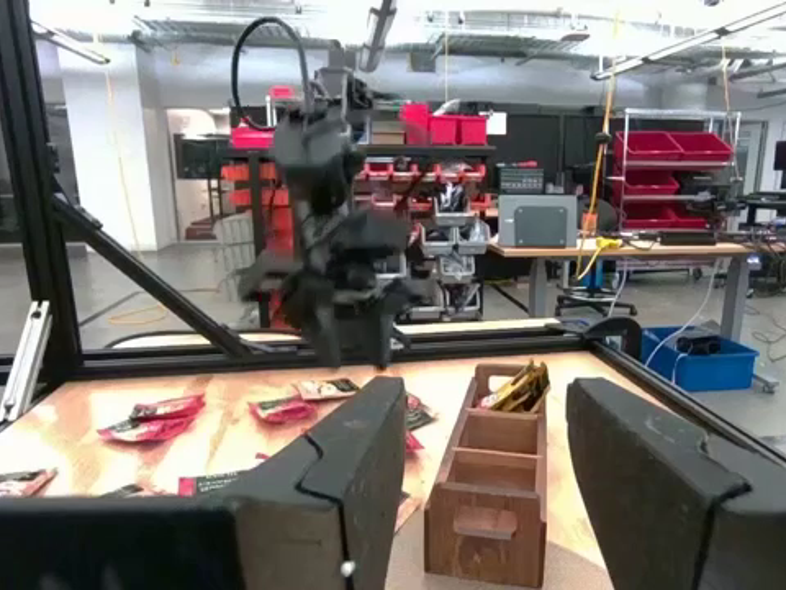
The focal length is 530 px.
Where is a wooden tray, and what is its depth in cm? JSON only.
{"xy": [485, 508], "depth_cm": 34.6}
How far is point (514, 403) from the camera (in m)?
0.536
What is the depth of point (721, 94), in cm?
522.1
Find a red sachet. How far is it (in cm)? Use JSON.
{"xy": [135, 431], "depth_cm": 53.8}
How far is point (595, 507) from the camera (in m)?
0.089
